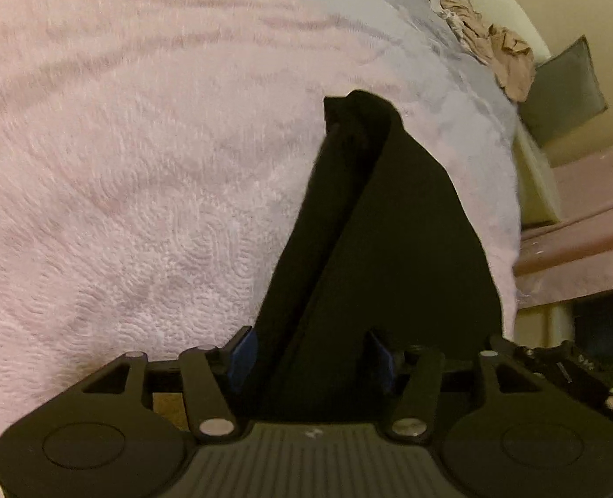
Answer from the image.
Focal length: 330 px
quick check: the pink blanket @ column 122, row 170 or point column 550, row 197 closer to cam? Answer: The pink blanket @ column 122, row 170.
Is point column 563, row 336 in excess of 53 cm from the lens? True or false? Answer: True.
